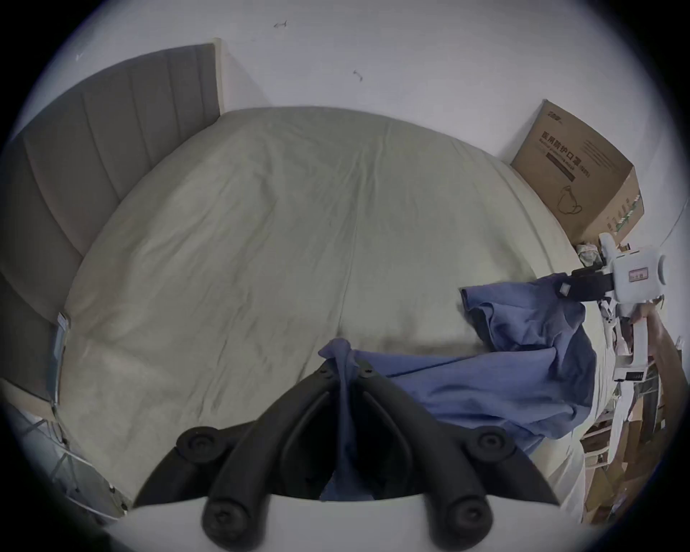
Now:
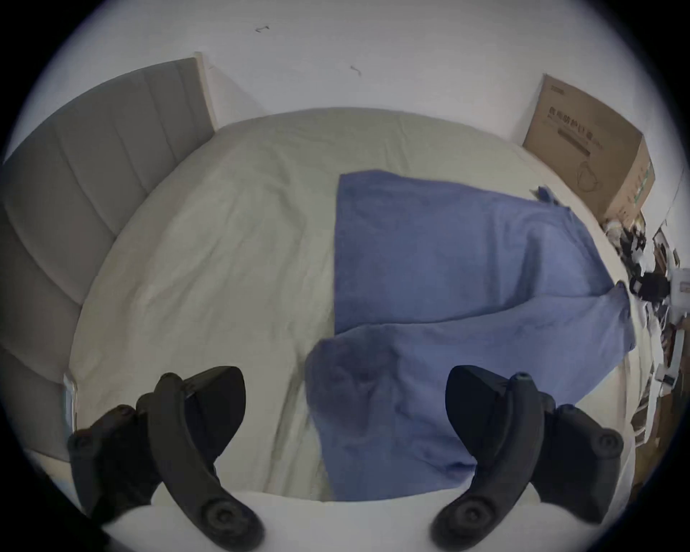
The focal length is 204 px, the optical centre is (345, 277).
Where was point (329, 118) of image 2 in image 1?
[323, 119]
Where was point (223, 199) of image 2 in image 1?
[218, 178]
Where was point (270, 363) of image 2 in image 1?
[230, 295]
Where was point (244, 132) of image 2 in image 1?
[246, 121]
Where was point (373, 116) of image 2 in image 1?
[364, 121]
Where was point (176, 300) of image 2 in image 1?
[171, 249]
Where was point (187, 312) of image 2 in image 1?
[177, 258]
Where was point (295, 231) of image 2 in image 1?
[267, 209]
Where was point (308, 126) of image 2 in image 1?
[302, 124]
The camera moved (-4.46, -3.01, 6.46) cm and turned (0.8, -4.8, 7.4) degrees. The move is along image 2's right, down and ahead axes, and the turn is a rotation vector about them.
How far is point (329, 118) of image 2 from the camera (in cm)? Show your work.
Same point in image 1: (323, 119)
Lens distortion: too large to triangulate
Depth ≈ 50.2 cm
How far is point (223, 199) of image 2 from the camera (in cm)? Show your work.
Same point in image 1: (218, 178)
Lens distortion: too large to triangulate
Depth ≈ 26.1 cm
